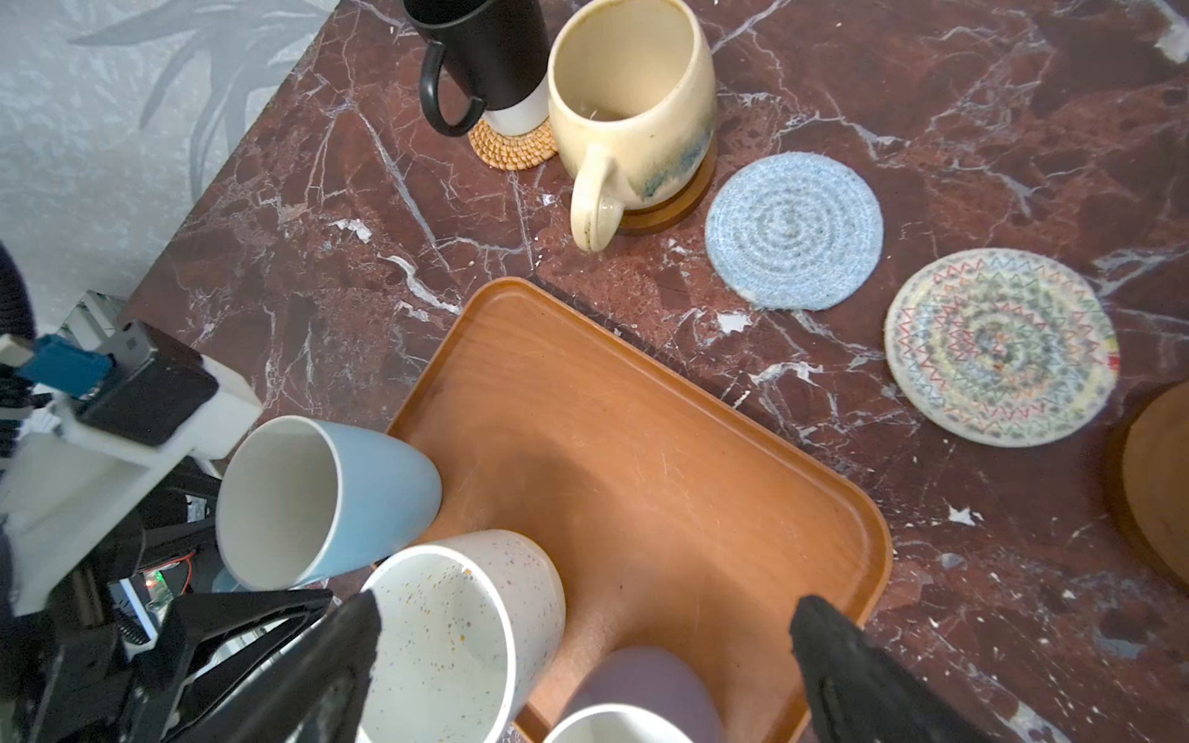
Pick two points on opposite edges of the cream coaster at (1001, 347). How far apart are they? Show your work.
Real span ≈ 10.8 cm
Opposite edges: (1001, 248), (1001, 447)
Span in pixels = 447 - 248 = 199 px
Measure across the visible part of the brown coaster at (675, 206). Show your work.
Real span ≈ 7.7 cm
Opposite edges: (630, 235), (718, 163)
Span in pixels = √((718 - 630)² + (235 - 163)²) = 114 px
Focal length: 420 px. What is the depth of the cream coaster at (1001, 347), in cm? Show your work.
Distance = focal length × real span / span in pixels = 420 × 10.8 / 199 = 22.8 cm
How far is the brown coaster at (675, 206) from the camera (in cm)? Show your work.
Distance = focal length × real span / span in pixels = 420 × 7.7 / 114 = 28.4 cm
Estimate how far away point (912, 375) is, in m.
0.24
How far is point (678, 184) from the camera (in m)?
0.26
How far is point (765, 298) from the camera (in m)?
0.27
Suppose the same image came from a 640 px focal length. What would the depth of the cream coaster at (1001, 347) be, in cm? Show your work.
Distance = focal length × real span / span in pixels = 640 × 10.8 / 199 = 34.7 cm
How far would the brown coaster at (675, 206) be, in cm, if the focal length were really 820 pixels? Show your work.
Distance = focal length × real span / span in pixels = 820 × 7.7 / 114 = 55.4 cm
